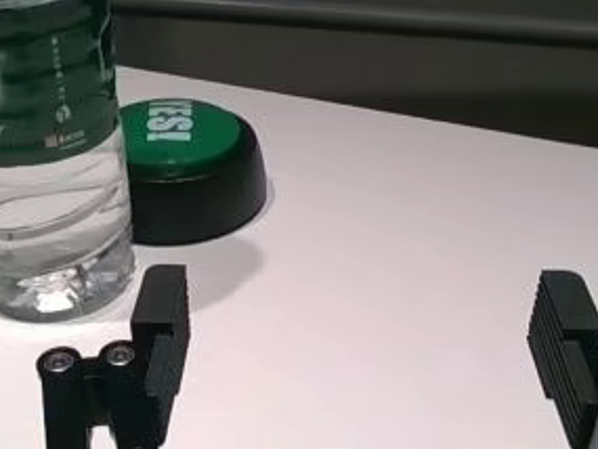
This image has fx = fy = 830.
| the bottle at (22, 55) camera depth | 250 millimeters. |
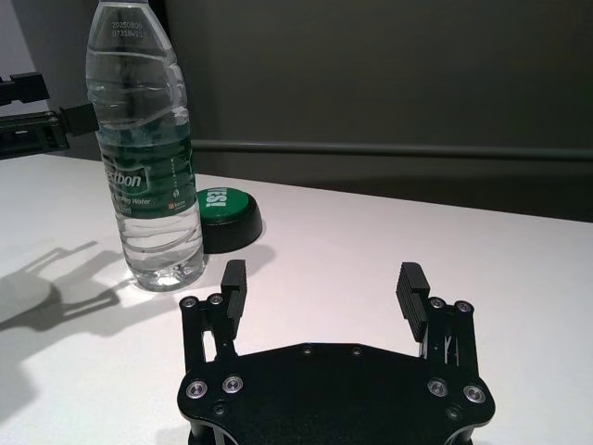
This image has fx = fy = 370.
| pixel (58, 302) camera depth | 287 millimeters. |
